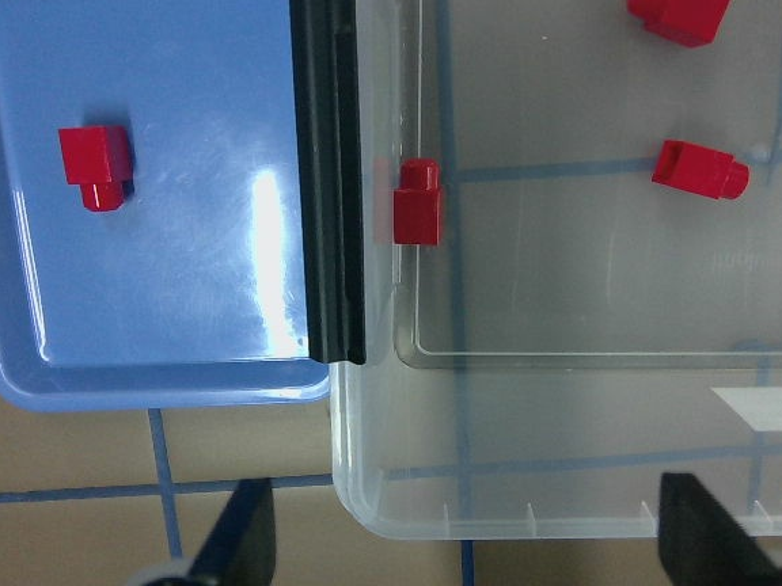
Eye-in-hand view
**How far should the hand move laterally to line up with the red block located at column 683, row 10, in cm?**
16.0 centimeters to the right

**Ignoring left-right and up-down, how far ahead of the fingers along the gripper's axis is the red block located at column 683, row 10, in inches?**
10.3 inches

